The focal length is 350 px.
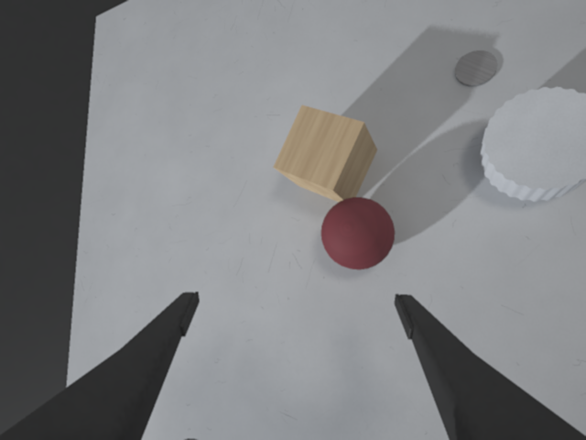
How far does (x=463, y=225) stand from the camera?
7.57 inches

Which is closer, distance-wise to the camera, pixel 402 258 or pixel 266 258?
pixel 402 258

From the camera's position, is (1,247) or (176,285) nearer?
(176,285)

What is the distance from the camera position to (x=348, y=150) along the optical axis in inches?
7.27

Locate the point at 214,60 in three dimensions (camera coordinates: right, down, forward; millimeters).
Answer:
(-64, -130, 288)

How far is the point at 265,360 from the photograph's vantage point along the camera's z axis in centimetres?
22.3

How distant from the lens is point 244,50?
0.911ft

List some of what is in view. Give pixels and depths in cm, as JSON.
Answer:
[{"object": "ball", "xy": [357, 233], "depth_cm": 17.5}, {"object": "cap", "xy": [537, 144], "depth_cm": 16.6}, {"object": "coin", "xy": [475, 68], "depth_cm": 20.3}, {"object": "cube", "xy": [327, 153], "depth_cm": 18.9}]

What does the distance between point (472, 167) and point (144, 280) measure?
9.50 inches

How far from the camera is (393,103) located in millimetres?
221

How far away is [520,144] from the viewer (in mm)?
169

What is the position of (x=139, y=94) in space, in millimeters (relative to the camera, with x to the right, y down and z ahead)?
(-138, -112, 317)

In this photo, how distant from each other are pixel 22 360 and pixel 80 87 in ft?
0.859

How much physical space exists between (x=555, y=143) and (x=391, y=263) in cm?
9.7

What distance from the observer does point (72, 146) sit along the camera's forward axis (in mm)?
341

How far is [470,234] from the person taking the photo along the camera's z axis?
190mm

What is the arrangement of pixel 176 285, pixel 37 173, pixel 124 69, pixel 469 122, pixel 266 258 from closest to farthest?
pixel 469 122, pixel 266 258, pixel 176 285, pixel 124 69, pixel 37 173

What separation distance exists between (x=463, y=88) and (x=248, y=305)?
0.188 meters
